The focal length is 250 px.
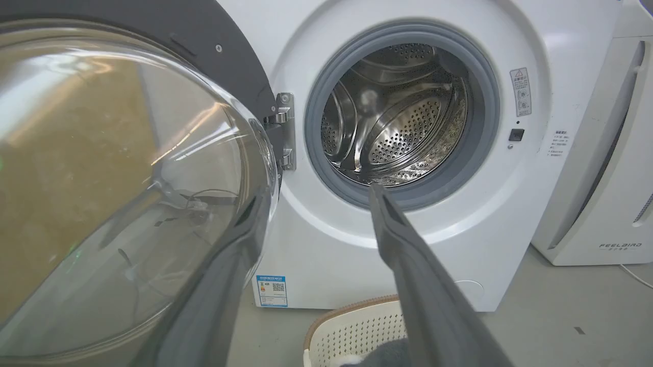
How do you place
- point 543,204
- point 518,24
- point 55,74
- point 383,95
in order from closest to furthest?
point 55,74 < point 518,24 < point 543,204 < point 383,95

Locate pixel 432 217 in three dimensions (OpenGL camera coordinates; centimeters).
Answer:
(22.5, -8.3, -51.0)

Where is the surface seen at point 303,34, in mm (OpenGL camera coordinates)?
(-31, 221, -381)

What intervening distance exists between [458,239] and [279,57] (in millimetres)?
486

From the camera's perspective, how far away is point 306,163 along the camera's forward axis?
474 millimetres

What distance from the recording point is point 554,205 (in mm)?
760

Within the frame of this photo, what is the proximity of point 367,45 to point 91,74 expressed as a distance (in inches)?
13.35

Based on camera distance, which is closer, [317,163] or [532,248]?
[317,163]

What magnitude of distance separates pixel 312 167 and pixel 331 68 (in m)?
0.180

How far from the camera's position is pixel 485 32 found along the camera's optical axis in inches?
14.37

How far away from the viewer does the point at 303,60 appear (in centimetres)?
39.9

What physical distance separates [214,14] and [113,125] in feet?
0.505

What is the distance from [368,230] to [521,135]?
0.334 meters

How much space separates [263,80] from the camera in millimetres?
341

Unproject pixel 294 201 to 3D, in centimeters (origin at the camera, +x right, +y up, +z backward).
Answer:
(-5.8, -4.7, -49.8)

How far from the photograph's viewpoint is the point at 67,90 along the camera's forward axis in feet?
0.584

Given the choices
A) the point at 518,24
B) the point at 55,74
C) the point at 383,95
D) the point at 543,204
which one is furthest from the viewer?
the point at 383,95

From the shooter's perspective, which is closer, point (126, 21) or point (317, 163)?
point (126, 21)

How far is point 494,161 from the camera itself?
455 mm

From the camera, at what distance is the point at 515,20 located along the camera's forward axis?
35.2cm

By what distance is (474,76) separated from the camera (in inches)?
15.46

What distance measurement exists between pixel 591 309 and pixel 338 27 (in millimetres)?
961
